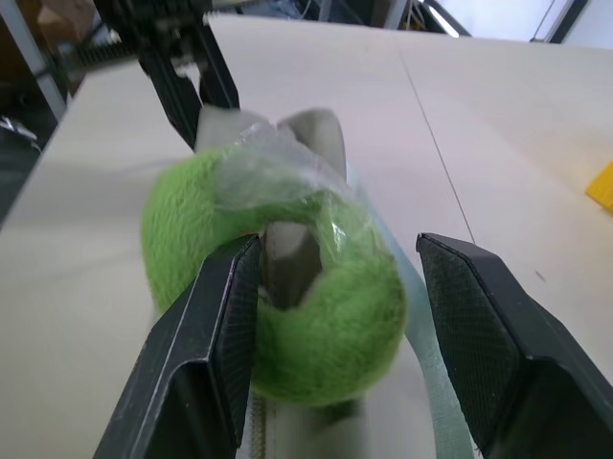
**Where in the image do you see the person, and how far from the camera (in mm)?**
The camera can't see the person from here.

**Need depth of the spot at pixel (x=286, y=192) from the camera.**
about 102 millimetres

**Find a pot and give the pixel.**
This photo doesn't show any pot.

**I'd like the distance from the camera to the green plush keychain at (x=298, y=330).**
about 88 millimetres

